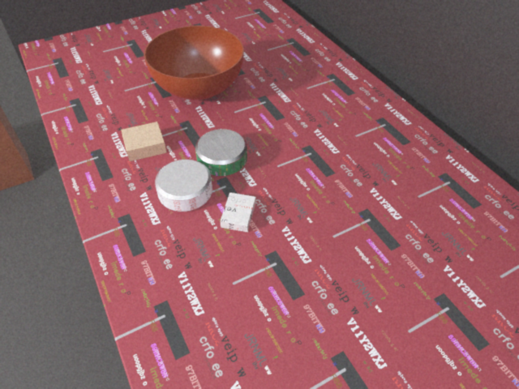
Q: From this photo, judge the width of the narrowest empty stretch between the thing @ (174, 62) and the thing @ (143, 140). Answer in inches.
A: 2.5
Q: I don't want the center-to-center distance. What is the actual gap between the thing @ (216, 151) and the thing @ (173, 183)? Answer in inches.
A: 0.3
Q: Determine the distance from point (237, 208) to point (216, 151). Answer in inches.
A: 4.4
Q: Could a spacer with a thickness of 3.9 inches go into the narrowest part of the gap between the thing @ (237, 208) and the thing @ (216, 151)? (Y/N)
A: N
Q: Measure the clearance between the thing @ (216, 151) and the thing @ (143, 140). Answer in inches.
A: 2.2
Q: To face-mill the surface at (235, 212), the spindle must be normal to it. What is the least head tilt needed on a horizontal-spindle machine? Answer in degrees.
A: 90
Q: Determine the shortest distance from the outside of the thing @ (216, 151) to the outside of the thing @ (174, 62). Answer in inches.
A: 3.3
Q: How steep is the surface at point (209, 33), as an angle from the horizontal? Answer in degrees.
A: 84
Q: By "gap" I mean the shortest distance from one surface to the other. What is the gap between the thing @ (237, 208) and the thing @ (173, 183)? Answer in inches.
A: 1.2
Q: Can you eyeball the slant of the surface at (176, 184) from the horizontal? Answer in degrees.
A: 0
